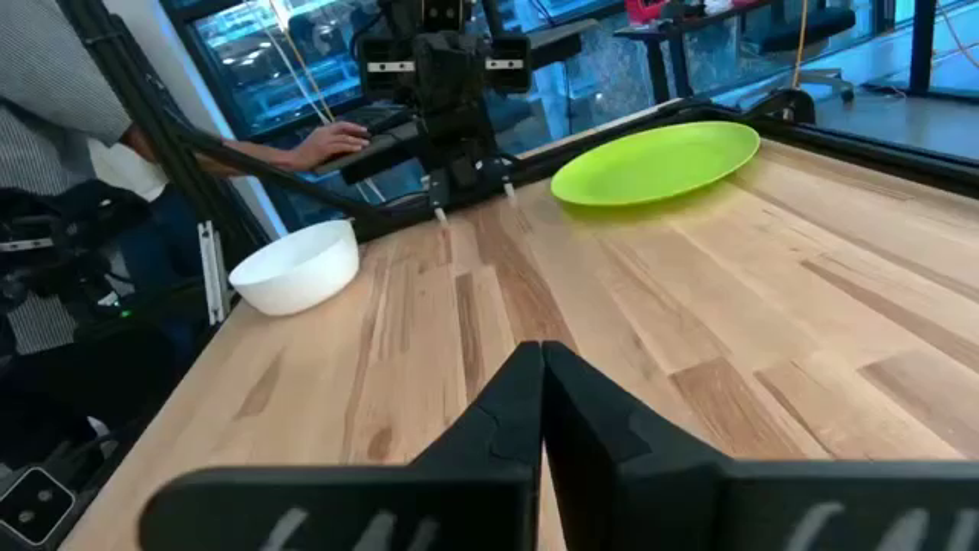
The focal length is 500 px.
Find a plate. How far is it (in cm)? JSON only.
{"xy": [664, 161], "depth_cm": 63.9}
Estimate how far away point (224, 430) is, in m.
0.42
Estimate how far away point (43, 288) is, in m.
0.72
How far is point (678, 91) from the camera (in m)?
3.67
